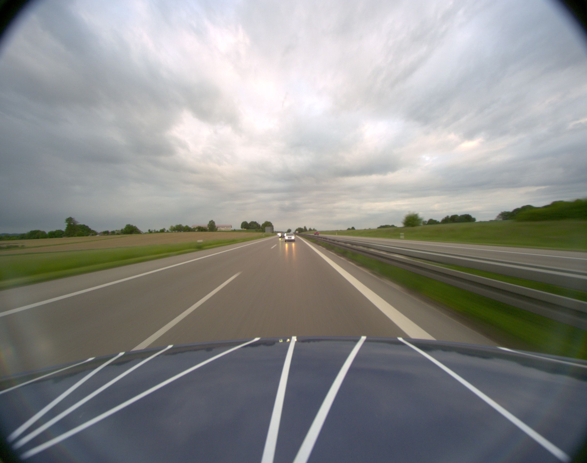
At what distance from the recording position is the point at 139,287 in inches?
263

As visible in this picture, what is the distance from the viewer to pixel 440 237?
1232 inches

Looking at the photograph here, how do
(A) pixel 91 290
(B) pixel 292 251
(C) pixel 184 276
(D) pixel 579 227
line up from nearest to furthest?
(A) pixel 91 290, (C) pixel 184 276, (B) pixel 292 251, (D) pixel 579 227

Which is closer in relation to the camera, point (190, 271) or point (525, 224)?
point (190, 271)

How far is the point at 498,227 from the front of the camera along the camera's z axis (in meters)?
26.6

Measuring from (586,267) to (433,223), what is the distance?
40.7 metres

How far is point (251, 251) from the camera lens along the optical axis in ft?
59.5

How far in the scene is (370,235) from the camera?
179ft

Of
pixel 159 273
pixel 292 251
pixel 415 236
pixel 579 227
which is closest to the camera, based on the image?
pixel 159 273

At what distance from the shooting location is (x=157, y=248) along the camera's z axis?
18557 mm

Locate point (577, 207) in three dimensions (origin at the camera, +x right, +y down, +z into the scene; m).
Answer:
(30.81, -2.83, 22.49)

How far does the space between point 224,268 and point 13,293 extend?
6497 millimetres

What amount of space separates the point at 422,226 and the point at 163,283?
159ft

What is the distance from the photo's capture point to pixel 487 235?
24323 millimetres

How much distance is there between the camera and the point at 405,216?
5505 cm

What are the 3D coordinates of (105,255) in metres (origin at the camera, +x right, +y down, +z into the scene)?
(-11.75, 1.33, 12.81)

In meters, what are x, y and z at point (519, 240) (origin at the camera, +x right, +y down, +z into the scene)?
(21.80, 0.62, 20.01)

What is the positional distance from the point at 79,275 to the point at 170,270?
358 centimetres

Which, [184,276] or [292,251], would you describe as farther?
[292,251]

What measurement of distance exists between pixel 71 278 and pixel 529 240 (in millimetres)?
33201

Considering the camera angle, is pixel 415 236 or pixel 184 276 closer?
pixel 184 276

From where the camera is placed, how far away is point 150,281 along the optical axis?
24.8 feet

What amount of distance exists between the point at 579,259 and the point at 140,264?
24290 millimetres
